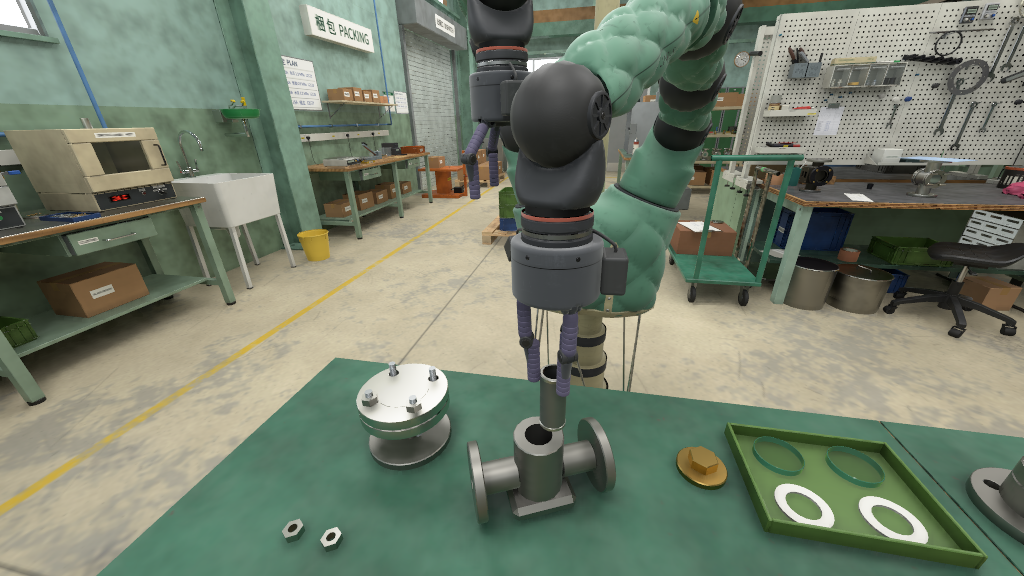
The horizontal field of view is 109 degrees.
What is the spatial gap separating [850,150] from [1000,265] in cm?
116.0

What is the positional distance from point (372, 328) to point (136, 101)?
2.450 meters

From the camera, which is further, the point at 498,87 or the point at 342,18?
the point at 342,18

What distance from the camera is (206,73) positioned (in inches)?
124.24

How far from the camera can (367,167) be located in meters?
4.324

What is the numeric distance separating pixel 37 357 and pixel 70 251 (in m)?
0.844

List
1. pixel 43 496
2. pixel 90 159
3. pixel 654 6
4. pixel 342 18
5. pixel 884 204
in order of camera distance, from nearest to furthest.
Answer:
pixel 654 6 → pixel 43 496 → pixel 90 159 → pixel 884 204 → pixel 342 18

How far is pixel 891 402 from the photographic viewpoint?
1723 millimetres

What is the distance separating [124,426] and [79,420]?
256mm

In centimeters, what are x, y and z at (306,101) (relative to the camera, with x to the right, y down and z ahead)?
(-235.9, -214.1, 423.7)

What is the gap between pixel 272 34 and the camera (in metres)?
3.419

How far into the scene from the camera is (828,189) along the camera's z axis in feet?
8.664

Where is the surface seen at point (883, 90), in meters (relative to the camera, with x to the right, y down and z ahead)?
(2.607, -1.386, 2.590)

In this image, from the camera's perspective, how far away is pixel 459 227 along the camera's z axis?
15.529 feet

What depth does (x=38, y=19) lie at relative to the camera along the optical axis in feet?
7.260

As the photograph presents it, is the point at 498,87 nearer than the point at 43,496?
Yes

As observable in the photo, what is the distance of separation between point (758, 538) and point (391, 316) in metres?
2.447

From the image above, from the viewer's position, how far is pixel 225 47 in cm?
330.0

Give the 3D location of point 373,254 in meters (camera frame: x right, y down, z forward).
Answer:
(-1.435, -0.347, 3.824)

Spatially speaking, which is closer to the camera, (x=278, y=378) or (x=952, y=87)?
(x=278, y=378)

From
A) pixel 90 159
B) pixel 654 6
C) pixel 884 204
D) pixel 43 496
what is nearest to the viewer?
pixel 654 6

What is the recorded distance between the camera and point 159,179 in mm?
2355

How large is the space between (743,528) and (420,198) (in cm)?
672.9
